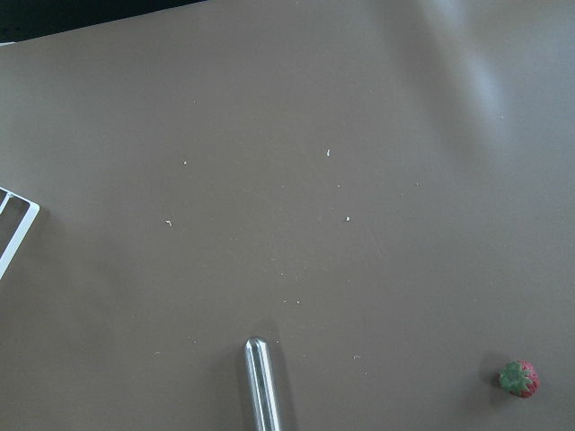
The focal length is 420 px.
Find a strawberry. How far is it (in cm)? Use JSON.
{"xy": [517, 377], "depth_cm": 37.2}
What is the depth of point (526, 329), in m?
0.405
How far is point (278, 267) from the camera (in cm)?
40.9
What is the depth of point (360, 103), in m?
0.444
